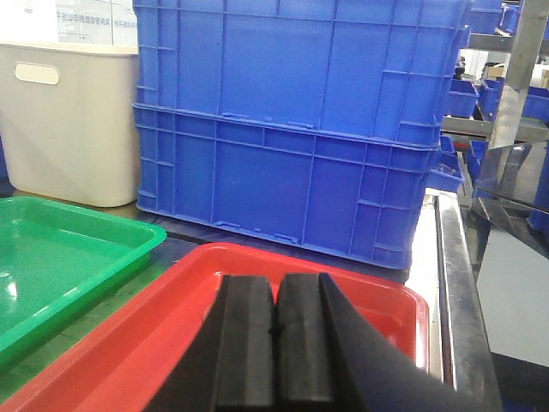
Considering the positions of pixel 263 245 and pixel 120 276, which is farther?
pixel 263 245

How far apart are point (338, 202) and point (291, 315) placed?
0.451 m

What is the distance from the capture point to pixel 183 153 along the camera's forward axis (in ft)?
1.953

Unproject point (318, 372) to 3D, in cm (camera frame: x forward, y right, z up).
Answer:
(7.8, 0.8, -3.3)

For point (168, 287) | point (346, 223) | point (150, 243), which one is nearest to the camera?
point (168, 287)

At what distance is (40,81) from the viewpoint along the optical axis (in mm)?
597

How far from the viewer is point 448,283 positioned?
478mm

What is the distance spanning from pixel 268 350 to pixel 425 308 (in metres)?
0.370

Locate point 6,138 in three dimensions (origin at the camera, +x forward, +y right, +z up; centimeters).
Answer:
(65.3, -41.0, 8.2)

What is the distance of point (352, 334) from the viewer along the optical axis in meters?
0.084

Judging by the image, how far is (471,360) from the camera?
35.7cm

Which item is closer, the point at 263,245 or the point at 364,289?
the point at 364,289

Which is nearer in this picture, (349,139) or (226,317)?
(226,317)

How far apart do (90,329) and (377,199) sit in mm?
343

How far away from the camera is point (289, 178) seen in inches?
21.80

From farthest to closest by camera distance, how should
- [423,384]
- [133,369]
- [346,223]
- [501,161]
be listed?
[501,161]
[346,223]
[133,369]
[423,384]

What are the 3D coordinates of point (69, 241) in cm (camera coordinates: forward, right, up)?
(54.1, -25.9, -6.3)

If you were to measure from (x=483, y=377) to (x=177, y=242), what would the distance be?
0.382 meters

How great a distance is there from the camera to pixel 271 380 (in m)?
0.075

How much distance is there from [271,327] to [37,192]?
2.267 feet

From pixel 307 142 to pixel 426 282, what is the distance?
0.730ft

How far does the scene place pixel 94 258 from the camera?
0.505 m

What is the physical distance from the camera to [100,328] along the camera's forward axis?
1.135 ft
